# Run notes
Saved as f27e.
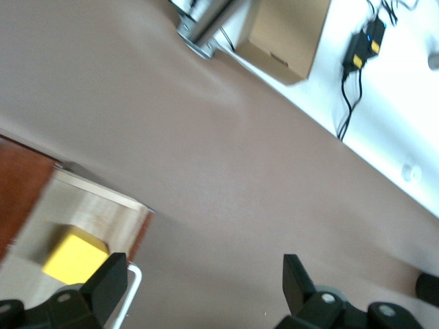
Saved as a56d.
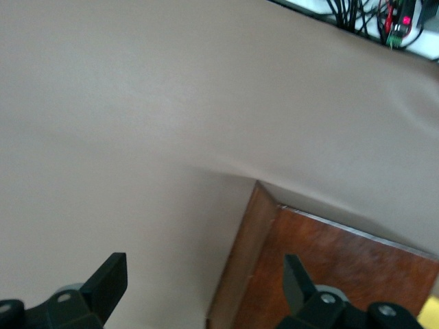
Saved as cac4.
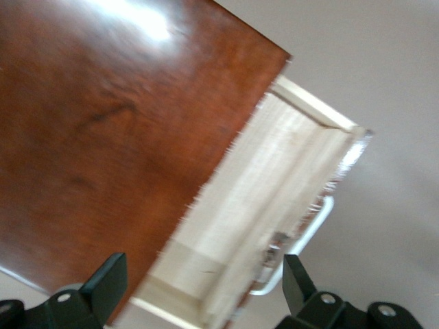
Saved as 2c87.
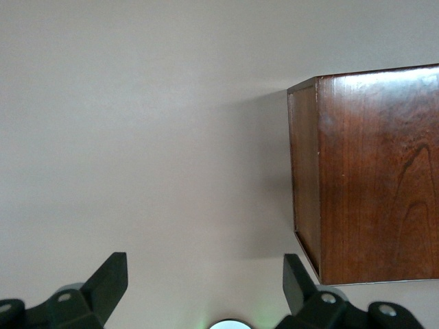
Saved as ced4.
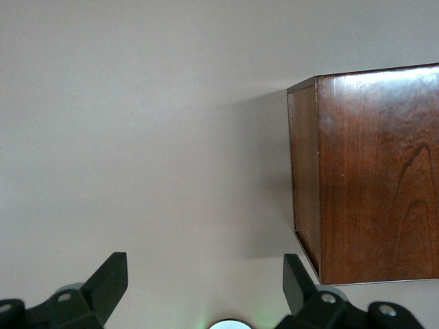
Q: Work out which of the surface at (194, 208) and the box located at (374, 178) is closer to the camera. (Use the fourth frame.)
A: box located at (374, 178)
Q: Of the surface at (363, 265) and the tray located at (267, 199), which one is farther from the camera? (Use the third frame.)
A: surface at (363, 265)
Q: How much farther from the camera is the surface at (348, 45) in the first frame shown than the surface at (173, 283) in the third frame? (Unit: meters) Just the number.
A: 0.352
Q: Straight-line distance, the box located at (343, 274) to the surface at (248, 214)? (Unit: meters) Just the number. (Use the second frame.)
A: 0.211
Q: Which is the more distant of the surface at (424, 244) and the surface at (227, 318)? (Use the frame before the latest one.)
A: surface at (227, 318)
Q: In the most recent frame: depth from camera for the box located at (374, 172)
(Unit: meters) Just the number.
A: 0.406
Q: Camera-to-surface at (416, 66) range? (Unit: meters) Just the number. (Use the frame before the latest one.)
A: 0.378
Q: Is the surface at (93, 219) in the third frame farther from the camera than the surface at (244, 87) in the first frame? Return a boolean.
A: False
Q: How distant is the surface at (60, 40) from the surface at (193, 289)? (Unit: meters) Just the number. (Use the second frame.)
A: 0.603
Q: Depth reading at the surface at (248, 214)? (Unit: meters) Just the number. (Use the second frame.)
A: 0.543
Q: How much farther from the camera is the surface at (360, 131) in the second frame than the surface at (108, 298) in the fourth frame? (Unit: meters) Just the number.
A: 0.440
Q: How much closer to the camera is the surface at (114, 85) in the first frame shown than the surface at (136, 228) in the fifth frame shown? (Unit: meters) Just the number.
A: 0.196
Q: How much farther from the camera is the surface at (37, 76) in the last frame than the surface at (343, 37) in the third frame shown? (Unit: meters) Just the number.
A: 0.184
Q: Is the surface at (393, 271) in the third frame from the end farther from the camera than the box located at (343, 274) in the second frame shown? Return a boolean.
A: True
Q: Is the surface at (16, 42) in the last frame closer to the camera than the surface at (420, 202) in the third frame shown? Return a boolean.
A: False
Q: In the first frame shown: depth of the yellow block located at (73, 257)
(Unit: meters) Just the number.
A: 0.300
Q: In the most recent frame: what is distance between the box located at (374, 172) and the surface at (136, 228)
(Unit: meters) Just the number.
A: 0.543
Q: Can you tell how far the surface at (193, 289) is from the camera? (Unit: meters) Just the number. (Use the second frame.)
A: 0.602
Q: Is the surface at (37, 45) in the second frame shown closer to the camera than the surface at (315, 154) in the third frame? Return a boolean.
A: False
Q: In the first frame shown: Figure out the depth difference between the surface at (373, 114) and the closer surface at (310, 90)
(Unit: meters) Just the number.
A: 0.109
